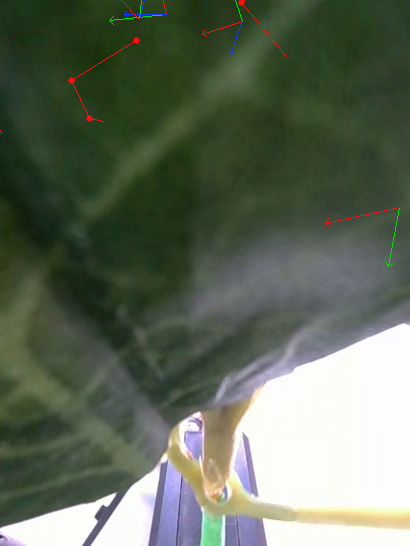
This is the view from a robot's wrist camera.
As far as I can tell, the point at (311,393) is 50 centimeters from the camera.
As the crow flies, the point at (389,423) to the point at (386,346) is 14 centimeters.
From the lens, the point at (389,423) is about 45 centimeters away.
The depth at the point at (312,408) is 48 centimeters.
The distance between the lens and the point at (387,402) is 47 centimeters.
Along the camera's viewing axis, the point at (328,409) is 48 centimeters out.
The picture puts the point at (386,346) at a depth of 55 centimeters.
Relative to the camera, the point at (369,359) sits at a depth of 53 centimeters.
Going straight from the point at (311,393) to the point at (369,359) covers 12 centimeters.
